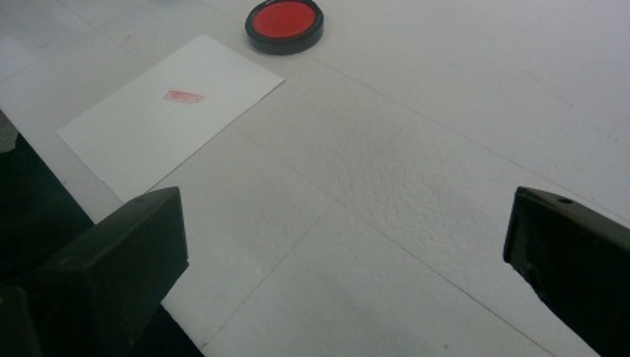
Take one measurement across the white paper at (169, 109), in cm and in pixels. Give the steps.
Physical size ~ 14.5 cm
Edges: (91, 169), (241, 56)
Size in the image = sqrt((241 - 91)**2 + (169 - 56)**2) = 188 px
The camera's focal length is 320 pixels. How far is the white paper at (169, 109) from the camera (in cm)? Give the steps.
Distance = focal length * physical size / size in the image = 320 * 14.5 / 188 = 24.7 cm
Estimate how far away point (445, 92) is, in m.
0.241
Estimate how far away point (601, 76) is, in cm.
23.8
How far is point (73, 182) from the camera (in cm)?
22.0
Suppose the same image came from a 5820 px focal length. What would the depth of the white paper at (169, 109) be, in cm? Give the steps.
Distance = focal length * physical size / size in the image = 5820 * 14.5 / 188 = 448.9 cm
